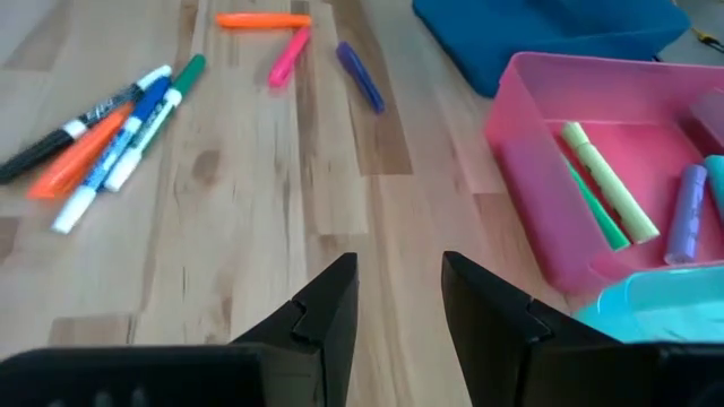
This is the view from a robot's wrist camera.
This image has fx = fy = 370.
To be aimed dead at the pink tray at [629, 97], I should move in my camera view up.
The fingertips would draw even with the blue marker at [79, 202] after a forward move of 10.8 centimeters.
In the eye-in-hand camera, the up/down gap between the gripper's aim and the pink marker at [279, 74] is 4.9 centimeters up.
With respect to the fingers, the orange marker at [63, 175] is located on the left.
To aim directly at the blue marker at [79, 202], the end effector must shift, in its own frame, down.
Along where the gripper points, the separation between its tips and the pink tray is 26.6 centimeters.
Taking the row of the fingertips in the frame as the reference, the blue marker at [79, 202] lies above it.
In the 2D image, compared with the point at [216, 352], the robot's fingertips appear higher.
